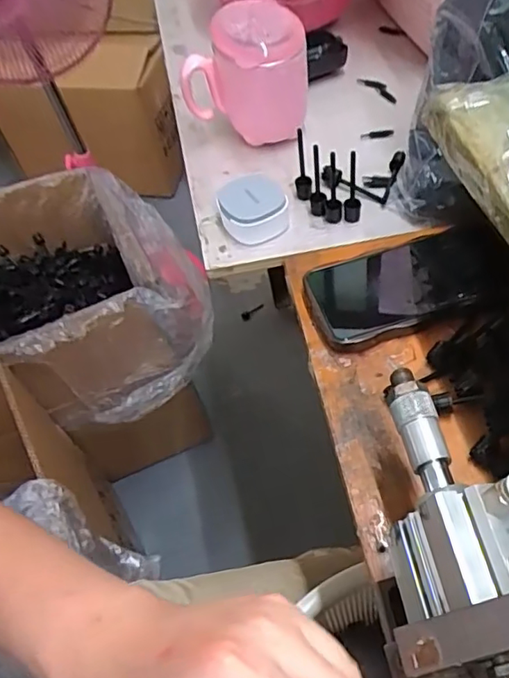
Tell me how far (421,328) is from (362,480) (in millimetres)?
128

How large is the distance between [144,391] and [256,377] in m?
0.35

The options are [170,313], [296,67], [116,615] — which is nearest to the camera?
[116,615]

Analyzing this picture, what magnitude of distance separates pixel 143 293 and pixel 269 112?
15.28 inches

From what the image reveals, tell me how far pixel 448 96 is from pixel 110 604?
32.2 cm

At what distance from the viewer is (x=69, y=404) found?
35.83 inches

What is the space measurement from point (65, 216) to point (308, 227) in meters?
0.69

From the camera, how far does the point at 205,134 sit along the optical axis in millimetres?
590

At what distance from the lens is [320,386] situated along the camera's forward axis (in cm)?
39.5

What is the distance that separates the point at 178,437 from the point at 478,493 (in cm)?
88.9

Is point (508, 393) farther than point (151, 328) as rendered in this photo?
No

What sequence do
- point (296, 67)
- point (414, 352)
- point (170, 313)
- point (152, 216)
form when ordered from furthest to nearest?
point (152, 216)
point (170, 313)
point (296, 67)
point (414, 352)

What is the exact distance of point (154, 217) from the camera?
1102 mm

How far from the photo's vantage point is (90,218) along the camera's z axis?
108.5 centimetres

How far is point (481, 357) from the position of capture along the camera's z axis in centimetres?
37.8

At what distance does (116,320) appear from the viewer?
2.775 ft

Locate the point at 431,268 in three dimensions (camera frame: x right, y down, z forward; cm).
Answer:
(18.2, -6.9, 55.5)

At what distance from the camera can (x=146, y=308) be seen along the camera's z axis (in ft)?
2.81

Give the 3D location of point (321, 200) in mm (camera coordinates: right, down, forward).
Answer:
(61, -115, 491)

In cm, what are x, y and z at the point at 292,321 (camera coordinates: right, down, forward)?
(10.3, -3.3, 138.1)

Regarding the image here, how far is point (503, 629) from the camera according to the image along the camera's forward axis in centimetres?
19.0

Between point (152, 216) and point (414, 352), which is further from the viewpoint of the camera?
point (152, 216)

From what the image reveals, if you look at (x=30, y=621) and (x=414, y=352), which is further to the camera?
(x=414, y=352)
